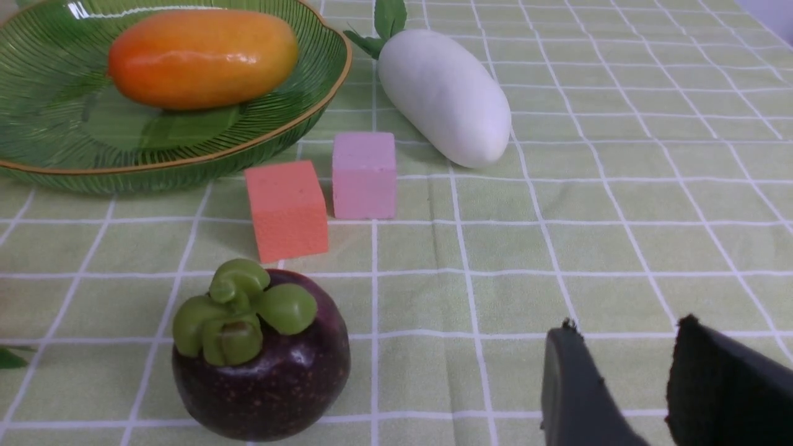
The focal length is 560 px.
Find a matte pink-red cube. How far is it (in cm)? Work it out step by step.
Location: (364, 150)
Endpoints: (364, 132), (364, 218)
Size in the image = 218 - 132 = 86 px
True size ≈ 4.8 cm
Depth = focal length · true size / size in the image = 560 · 4.8 / 86 = 31.3 cm
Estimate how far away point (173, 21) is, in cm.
35.4
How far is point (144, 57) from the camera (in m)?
0.343
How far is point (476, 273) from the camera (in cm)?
28.8
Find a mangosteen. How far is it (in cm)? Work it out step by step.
Location: (260, 355)
Endpoints: (199, 295), (320, 416)
Size in the image = √((320 - 199)² + (416 - 295)²) = 171 px
True size ≈ 6.2 cm
Depth = focal length · true size / size in the image = 560 · 6.2 / 171 = 20.3 cm
